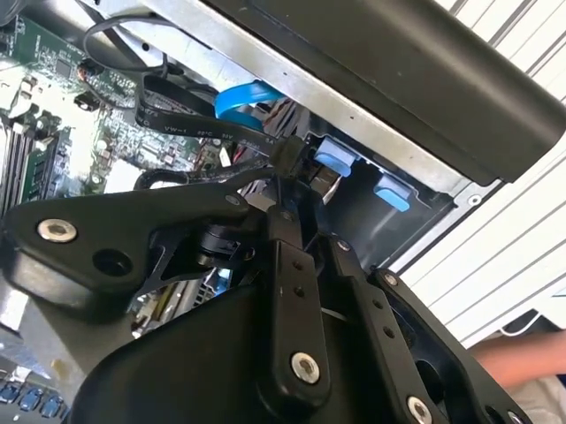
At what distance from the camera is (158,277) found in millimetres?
91

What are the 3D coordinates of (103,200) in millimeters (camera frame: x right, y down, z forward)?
(-41, -3, 78)

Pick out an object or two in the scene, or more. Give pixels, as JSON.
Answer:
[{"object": "flat black disk wire", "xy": [181, 122]}, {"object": "blue wire", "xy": [240, 96]}]

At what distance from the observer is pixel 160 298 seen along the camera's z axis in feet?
1.285

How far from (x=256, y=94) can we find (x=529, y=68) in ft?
0.827

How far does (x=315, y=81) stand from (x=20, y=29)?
0.267m

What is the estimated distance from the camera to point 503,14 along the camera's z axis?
0.249m

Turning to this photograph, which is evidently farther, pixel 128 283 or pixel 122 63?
pixel 122 63

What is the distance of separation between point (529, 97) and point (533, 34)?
188mm

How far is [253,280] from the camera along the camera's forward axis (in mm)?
94

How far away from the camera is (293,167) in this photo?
11.8cm

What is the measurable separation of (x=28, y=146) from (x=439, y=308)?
0.457 meters

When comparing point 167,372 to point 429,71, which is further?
point 429,71

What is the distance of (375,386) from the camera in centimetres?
6.8

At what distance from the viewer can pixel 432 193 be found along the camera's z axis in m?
0.154

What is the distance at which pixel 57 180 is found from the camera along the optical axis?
0.332 m

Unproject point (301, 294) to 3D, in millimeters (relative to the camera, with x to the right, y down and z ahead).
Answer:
(4, 18, 81)
